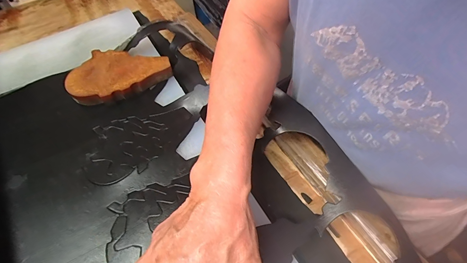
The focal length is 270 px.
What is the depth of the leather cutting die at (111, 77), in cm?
44.9
